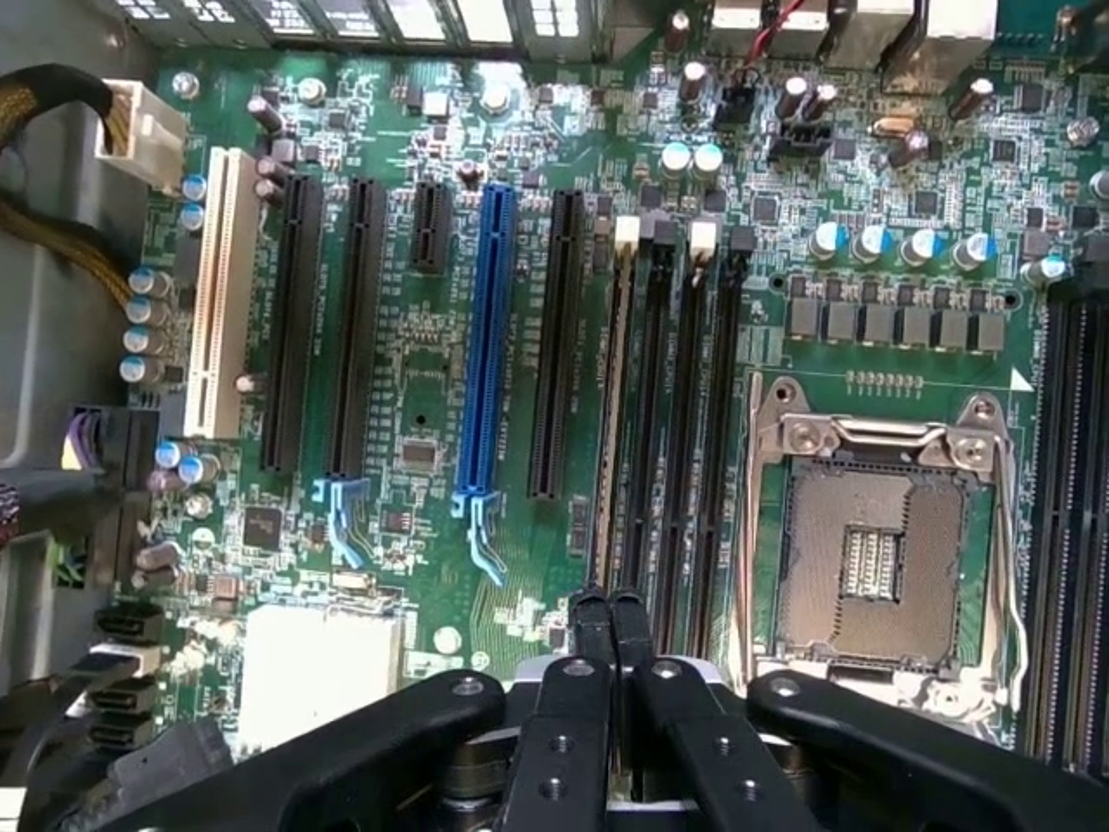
- Can the hand, opened 7 cm, get around the empty processor socket at [875, 545]? (yes/no)
- yes
- Could you estimate how far the empty processor socket at [875, 545] is from the camera? (in centimeters)
- In this image, the depth of the empty processor socket at [875, 545] is roughly 19.5 cm.
